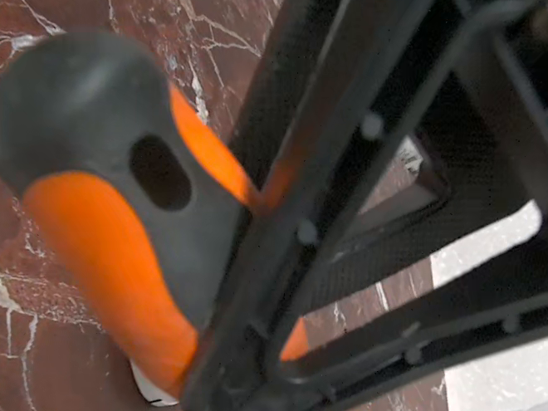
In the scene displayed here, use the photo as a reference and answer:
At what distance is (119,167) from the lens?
0.074 m

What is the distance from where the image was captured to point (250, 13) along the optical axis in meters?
0.527

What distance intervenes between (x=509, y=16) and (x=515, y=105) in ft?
0.042

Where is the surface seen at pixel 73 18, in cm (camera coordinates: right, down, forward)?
(-10.7, -9.1, 33.8)

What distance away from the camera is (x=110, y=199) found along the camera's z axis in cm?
7.4

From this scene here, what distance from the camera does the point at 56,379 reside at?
9.71 inches

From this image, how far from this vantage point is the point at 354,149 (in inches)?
2.72

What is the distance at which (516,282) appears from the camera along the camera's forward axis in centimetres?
7.9

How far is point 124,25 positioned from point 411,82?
337 millimetres

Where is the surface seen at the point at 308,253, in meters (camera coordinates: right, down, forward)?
(0.005, 0.006, 0.072)

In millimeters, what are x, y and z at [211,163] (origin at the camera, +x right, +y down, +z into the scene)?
(-8, -5, 80)

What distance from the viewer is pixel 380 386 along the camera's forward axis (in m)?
0.081

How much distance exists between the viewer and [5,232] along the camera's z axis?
25.4 cm

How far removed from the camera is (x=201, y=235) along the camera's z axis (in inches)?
3.07
